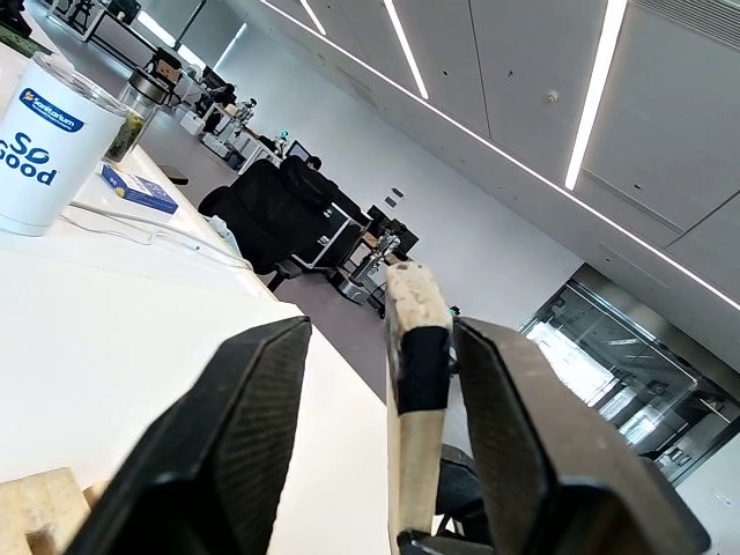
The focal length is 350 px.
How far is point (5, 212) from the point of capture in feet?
1.156

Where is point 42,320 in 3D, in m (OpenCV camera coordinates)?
(-0.294, 0.016, 0.306)

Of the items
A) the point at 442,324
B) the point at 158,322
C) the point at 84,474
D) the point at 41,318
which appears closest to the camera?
the point at 442,324

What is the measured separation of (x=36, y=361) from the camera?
272 mm

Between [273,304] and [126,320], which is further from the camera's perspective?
[273,304]

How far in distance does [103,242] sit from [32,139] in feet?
0.550

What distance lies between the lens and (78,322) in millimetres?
333

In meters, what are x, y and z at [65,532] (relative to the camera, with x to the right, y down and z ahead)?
(-0.164, 0.121, 0.180)

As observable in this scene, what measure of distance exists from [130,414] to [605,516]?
0.348 meters

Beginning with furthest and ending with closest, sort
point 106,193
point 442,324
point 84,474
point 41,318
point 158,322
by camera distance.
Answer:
point 106,193 → point 158,322 → point 41,318 → point 84,474 → point 442,324

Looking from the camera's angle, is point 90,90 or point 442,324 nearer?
point 442,324

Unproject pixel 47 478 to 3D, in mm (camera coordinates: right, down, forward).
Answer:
(-185, 99, 194)

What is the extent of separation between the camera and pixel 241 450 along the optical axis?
6.0 cm

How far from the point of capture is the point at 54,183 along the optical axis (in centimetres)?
35.9

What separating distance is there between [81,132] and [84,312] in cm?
17.8

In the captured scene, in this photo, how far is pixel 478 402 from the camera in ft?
0.254

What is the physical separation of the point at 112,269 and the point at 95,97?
7.56 inches

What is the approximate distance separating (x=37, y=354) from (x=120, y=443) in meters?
0.101

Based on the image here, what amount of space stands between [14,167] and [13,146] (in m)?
0.020

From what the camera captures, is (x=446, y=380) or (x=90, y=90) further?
(x=90, y=90)

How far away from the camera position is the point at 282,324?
8.8cm

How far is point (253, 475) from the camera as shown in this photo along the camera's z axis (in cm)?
6.5

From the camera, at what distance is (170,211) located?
700mm
